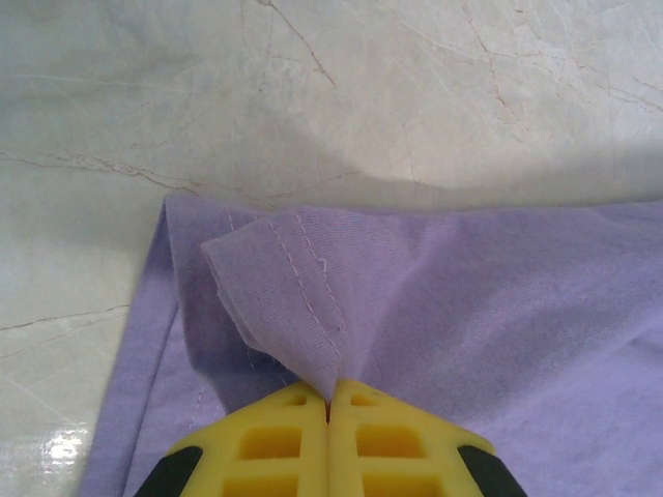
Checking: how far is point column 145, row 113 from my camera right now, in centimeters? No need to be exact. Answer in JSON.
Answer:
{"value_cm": 11}
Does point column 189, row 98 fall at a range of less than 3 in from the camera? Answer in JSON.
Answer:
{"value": false}
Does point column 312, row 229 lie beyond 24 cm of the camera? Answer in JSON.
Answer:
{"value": false}
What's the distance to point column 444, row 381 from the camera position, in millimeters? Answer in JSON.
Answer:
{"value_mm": 143}
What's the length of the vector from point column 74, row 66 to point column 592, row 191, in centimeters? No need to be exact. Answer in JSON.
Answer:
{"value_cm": 18}
